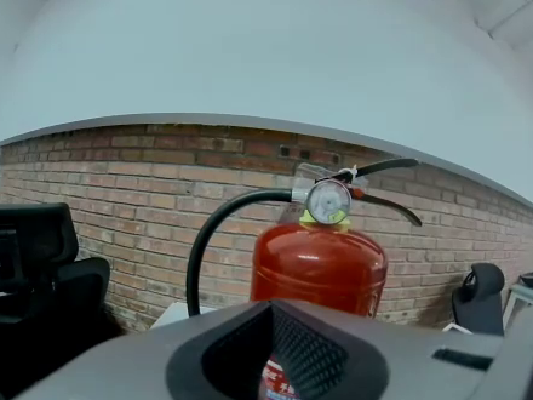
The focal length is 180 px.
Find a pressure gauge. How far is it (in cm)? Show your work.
Pixel: (327, 203)
Opposite edges: (307, 201), (350, 201)
Span in pixels = 350 − 307 = 43 px
Real span ≈ 3.7 cm
Depth = focal length × real span / span in pixels = 180 × 3.7 / 43 = 15.5 cm
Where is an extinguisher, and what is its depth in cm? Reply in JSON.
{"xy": [311, 257], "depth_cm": 12.9}
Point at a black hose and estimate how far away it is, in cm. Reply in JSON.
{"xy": [263, 194], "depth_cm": 17.9}
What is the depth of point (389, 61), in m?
0.505
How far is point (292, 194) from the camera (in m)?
0.175
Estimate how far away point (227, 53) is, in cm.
48.5
